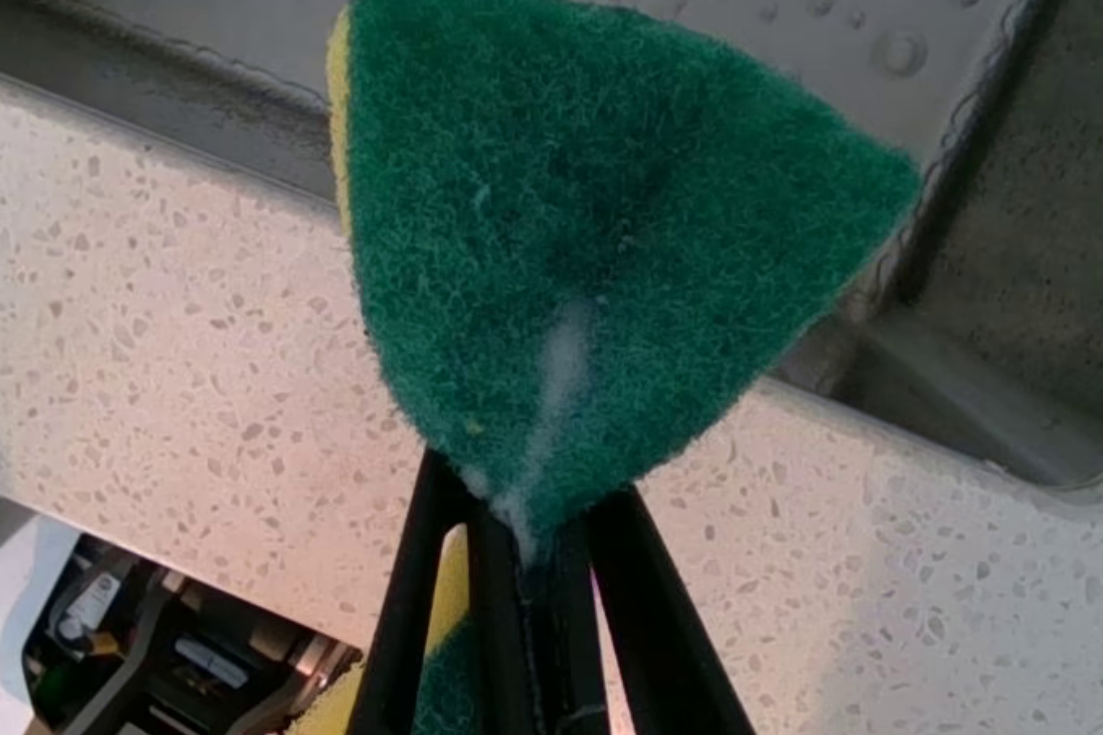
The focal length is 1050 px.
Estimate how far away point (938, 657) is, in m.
0.250
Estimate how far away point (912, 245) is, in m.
0.415
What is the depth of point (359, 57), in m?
0.095
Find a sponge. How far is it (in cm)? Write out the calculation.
Location: (579, 226)
Opposite edges: (374, 349), (725, 44)
Size in the image = sqrt((725 - 374)**2 + (349 - 44)**2) = 465 px
True size ~ 4.3 cm
Depth = focal length * true size / size in the image = 1050 * 4.3 / 465 = 9.7 cm
